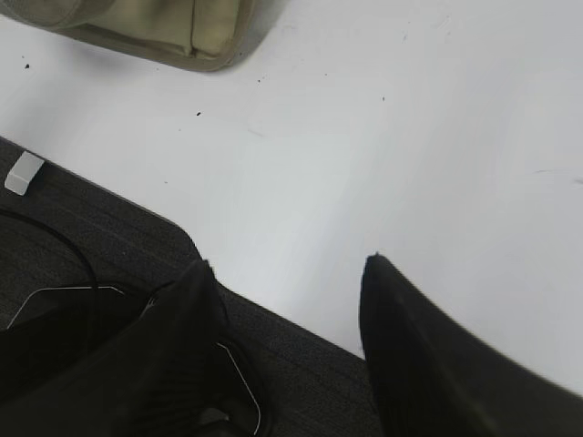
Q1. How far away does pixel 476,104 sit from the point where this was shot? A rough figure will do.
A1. 35 cm

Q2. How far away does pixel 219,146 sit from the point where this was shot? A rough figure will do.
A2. 34 cm

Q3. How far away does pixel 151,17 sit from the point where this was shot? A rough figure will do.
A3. 33 cm

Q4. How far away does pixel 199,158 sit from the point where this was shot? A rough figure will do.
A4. 34 cm

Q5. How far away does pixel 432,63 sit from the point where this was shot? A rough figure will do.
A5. 36 cm

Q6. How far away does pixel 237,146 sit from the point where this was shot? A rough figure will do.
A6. 34 cm

